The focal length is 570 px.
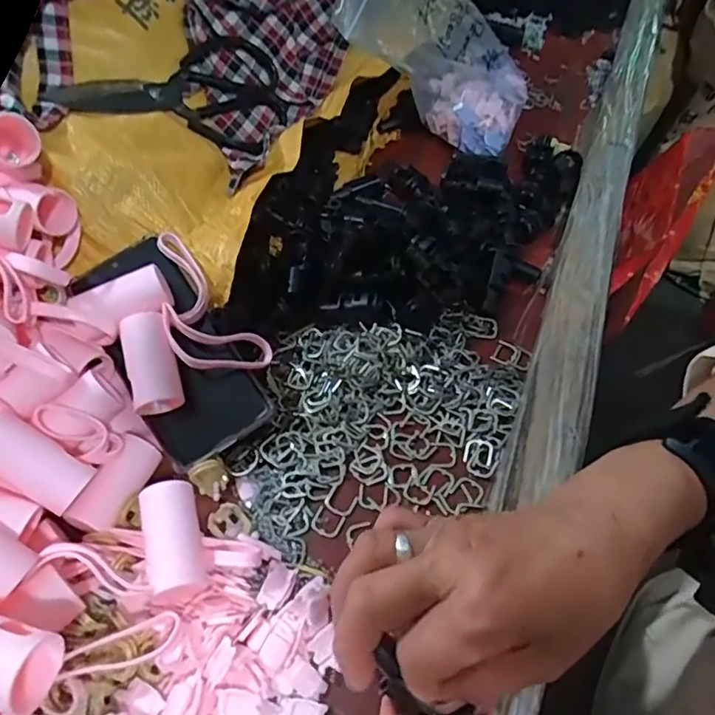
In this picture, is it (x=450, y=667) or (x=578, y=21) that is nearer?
(x=450, y=667)

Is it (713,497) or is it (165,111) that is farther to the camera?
(165,111)

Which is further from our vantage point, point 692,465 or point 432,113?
point 432,113

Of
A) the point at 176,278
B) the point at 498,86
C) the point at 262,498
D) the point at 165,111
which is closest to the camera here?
the point at 262,498

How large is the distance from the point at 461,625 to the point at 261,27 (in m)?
0.532

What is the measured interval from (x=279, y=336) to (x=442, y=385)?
0.436 ft

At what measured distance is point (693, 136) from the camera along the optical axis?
652mm

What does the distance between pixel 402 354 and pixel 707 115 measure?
95.5 centimetres

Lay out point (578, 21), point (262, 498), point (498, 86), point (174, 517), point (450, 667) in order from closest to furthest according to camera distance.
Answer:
point (450, 667) → point (174, 517) → point (262, 498) → point (498, 86) → point (578, 21)

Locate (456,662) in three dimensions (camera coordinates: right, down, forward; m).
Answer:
(0.036, 0.111, 0.206)

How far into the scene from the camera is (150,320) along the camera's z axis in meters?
0.367

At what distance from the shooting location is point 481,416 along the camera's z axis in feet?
1.309

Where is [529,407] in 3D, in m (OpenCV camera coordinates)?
(0.118, 0.034, 0.391)

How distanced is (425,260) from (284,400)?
15.2cm

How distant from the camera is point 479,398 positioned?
40.6 centimetres

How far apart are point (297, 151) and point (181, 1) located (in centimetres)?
15.9

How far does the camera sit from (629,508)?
23.5 cm

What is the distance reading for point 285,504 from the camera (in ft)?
1.207

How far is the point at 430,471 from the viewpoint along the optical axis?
14.99 inches

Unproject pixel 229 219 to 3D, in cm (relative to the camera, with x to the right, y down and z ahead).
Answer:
(-9.8, -10.6, 43.5)

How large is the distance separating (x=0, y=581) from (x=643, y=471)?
30.4 cm

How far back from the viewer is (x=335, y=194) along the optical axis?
0.527 meters

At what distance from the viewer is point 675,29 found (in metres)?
1.054
